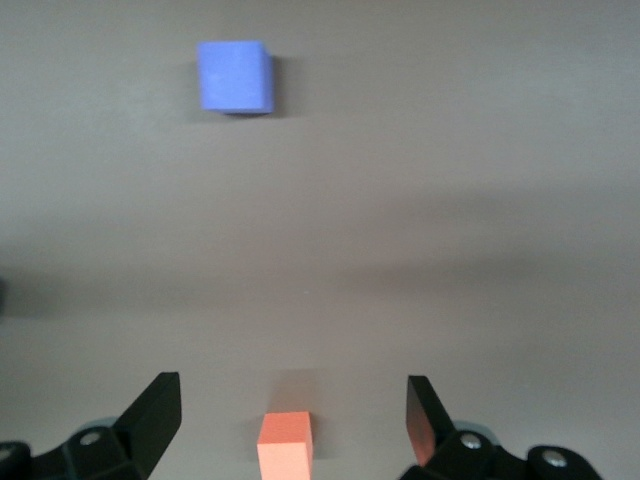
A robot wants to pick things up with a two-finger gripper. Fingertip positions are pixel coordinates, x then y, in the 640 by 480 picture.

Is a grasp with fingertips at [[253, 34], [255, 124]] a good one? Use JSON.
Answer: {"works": true}

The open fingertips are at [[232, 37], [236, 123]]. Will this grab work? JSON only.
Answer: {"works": true}

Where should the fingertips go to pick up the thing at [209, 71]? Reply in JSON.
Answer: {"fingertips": [[230, 40], [249, 119]]}

